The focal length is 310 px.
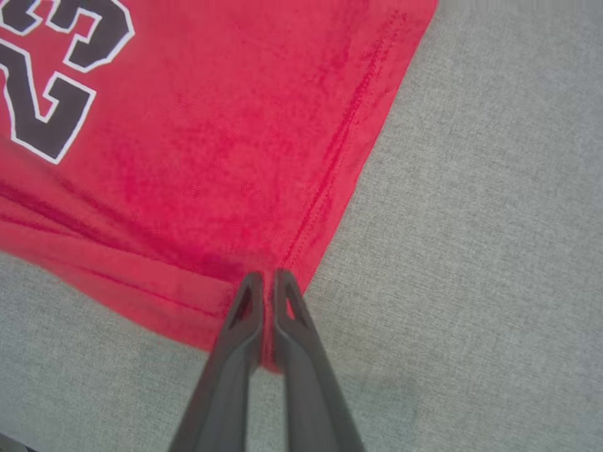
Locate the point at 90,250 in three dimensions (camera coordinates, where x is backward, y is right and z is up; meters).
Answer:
(-0.125, -0.092, -0.011)

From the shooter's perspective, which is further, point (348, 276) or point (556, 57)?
point (556, 57)

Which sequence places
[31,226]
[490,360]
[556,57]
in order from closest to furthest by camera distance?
1. [31,226]
2. [490,360]
3. [556,57]

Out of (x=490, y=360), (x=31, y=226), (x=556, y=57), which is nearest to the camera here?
(x=31, y=226)

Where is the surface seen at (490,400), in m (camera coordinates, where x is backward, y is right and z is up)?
(-0.155, 0.093, -0.086)

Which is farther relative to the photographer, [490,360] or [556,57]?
[556,57]

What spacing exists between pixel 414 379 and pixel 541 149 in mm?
137

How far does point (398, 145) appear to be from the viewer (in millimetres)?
166

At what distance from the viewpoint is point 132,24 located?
14.5 cm

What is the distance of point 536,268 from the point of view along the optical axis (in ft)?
0.552

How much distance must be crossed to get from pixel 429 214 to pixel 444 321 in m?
0.053

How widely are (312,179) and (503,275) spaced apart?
4.25 inches

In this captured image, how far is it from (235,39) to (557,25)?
0.609 ft

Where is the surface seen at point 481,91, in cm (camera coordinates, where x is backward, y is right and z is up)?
(-17.9, 9.3, 7.0)

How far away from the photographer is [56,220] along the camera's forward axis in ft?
0.421

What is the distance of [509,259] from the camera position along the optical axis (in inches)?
6.56

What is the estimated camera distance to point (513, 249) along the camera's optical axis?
0.550 feet

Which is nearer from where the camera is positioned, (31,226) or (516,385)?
(31,226)

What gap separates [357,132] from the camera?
14.9 cm

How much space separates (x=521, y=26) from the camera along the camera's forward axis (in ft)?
0.631

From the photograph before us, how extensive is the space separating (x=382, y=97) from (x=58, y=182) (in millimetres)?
154

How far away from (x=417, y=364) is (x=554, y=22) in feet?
0.684

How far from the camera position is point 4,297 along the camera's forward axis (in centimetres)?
12.8
